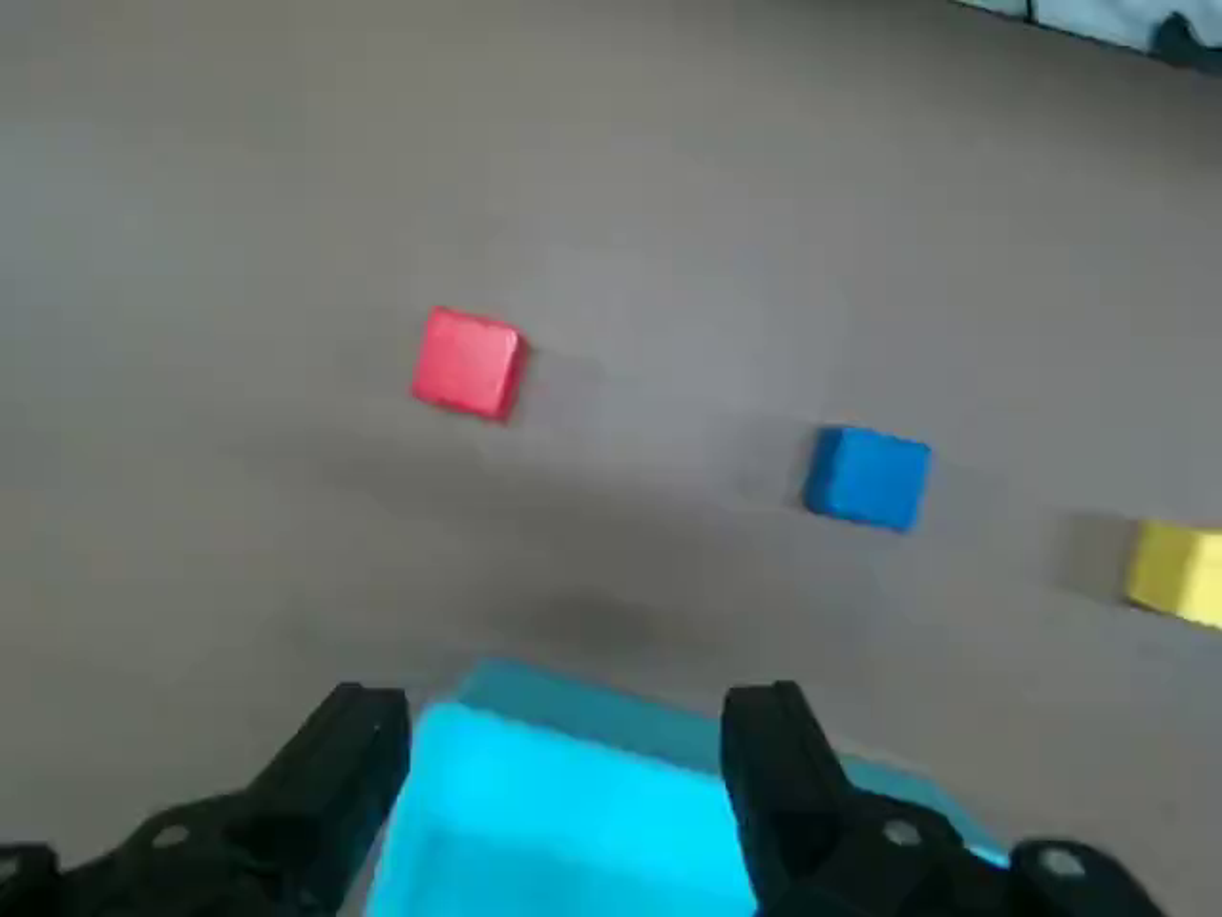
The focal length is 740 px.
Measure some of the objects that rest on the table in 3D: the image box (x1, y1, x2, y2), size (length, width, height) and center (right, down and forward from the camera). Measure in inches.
- blue cube: [804, 428, 932, 531]; [2.2, 1.9, 2.1]; [5.5, 0.4, 16.5] in

